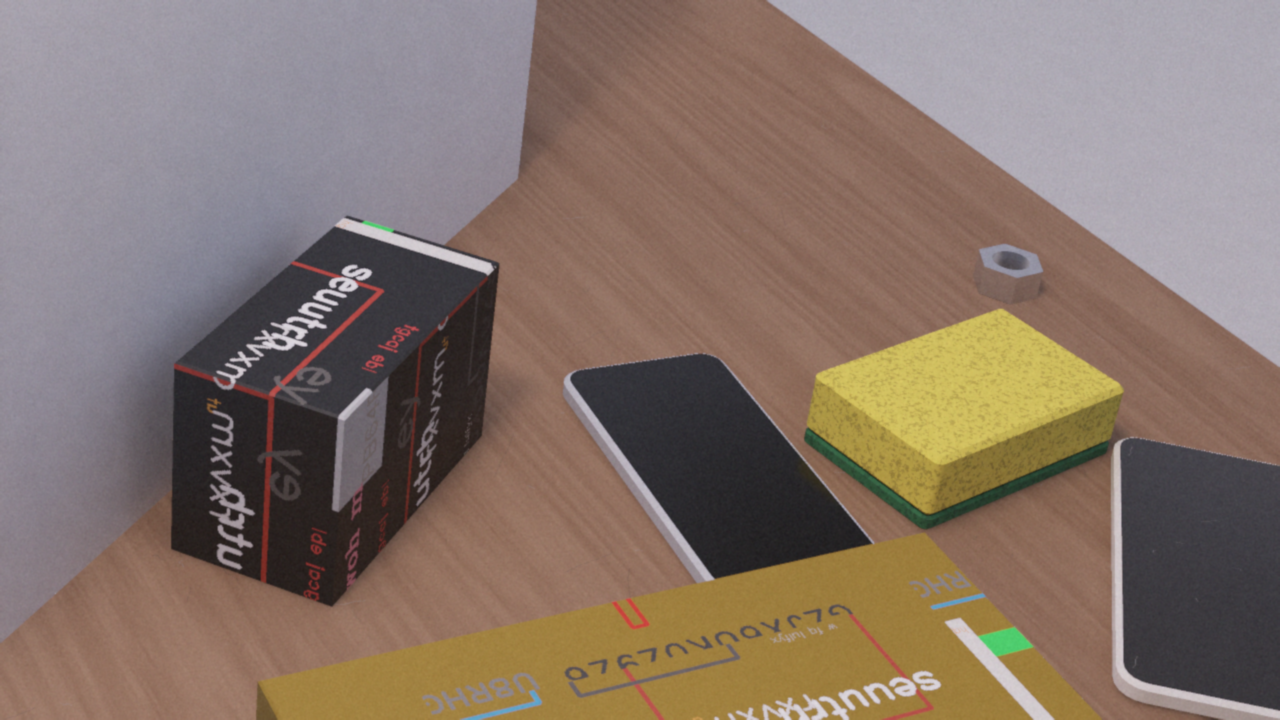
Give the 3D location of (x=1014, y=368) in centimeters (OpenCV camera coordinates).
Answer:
(14.3, 0.3, 86.4)

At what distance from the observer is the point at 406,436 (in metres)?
0.760

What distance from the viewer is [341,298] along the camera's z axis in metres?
0.762

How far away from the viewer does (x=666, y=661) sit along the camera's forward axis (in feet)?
2.096

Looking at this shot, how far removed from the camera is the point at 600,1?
1.193 metres

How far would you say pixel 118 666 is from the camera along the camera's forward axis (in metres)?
0.705

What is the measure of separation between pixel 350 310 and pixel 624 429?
0.423 feet

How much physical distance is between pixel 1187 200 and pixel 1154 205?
4.9 centimetres

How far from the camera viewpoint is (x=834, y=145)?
3.547 feet

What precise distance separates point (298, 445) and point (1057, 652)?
26.6 cm

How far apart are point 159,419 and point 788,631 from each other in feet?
0.777

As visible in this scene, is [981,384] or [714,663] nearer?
[714,663]

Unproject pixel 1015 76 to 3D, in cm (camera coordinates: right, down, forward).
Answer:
(47.7, -36.0, 287.9)

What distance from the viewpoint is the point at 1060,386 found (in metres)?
0.857

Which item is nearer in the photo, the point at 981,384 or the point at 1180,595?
the point at 1180,595

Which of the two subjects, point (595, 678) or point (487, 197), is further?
point (487, 197)

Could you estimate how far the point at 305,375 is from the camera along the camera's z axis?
2.362 ft
